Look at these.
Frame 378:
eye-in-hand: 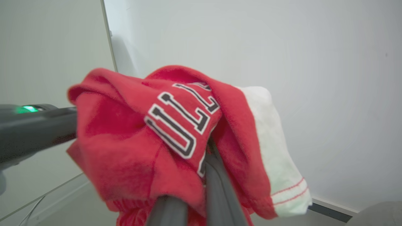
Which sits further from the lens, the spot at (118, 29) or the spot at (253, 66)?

spot at (118, 29)

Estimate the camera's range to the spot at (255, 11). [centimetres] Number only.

48.4

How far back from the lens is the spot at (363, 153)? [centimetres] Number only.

44.9

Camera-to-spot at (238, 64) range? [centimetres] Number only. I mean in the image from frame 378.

58.3

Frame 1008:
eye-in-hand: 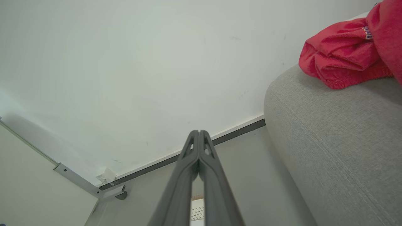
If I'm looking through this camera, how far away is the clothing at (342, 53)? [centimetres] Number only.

20.7

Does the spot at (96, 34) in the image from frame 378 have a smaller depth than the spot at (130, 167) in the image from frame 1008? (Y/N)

Y

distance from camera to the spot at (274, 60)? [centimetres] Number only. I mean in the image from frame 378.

50.6

